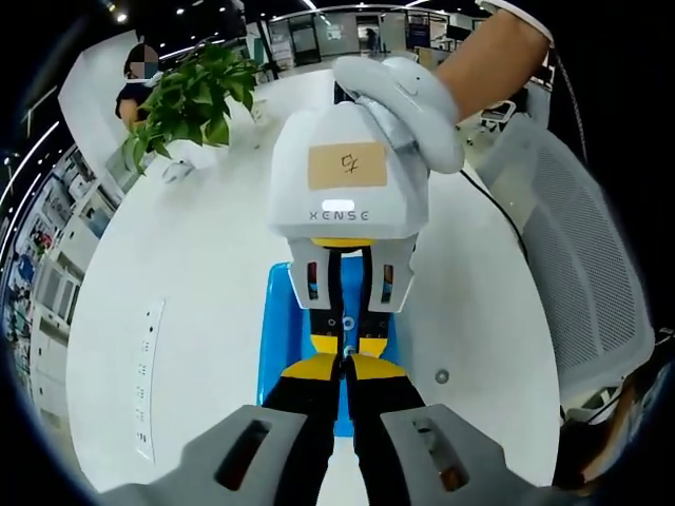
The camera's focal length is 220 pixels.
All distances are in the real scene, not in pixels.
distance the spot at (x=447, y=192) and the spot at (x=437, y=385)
about 29.2 cm
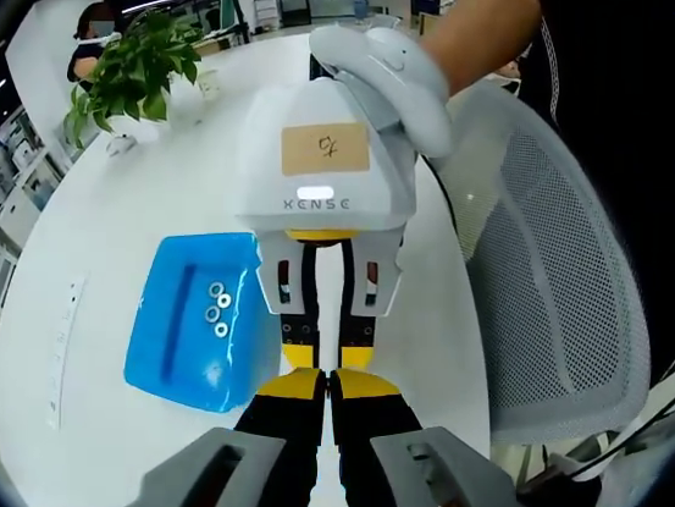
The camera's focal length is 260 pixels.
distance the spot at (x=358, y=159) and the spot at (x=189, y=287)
about 27.1 cm
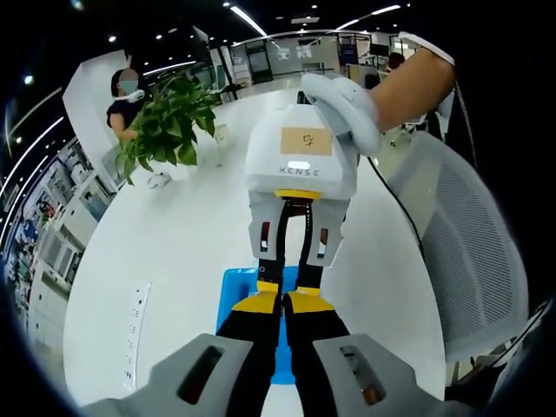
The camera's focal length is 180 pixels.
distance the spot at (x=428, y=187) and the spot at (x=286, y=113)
about 37.6 cm
